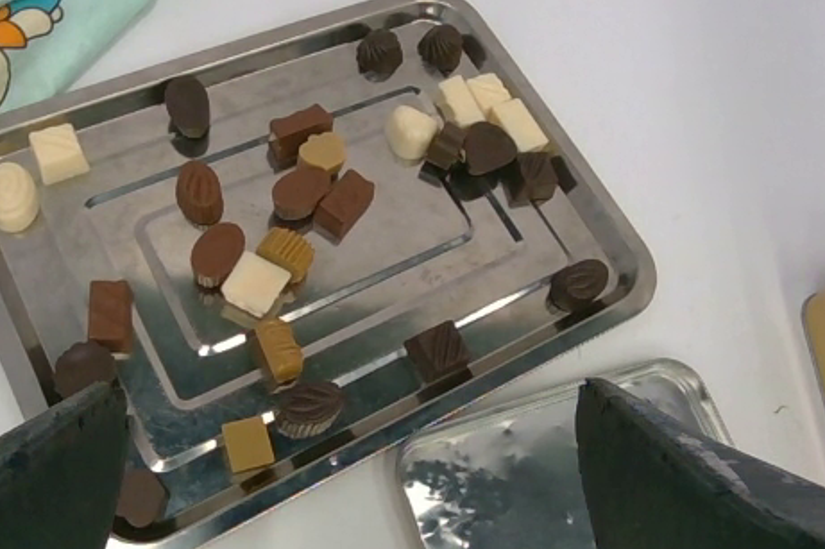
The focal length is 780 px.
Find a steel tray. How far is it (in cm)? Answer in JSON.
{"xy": [450, 253], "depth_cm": 44.5}
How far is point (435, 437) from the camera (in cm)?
39.9
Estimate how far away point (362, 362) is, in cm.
40.9
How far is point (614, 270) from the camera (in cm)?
45.7
